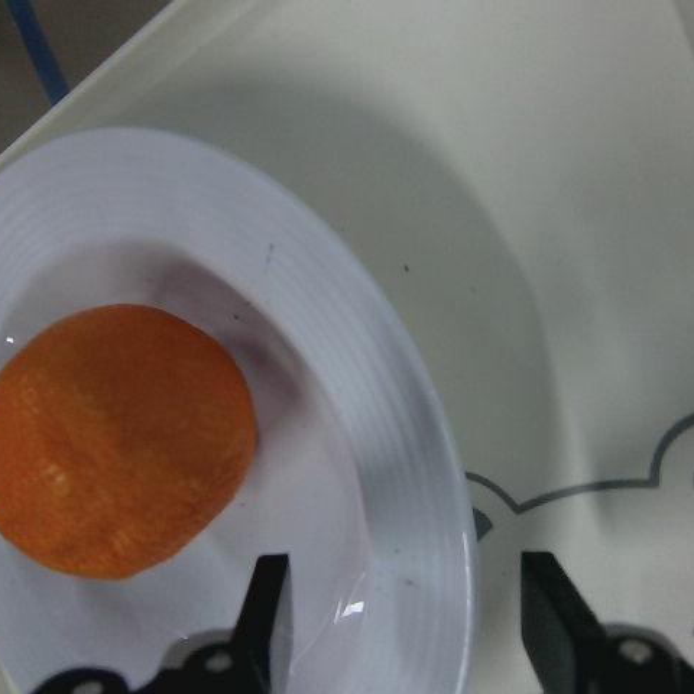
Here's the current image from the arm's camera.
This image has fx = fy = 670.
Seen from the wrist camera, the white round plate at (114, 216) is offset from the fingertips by eight centimetres to the left.
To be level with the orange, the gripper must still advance one centimetre.
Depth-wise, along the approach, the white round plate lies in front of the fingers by four centimetres.
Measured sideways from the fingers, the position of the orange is seven centimetres to the left.
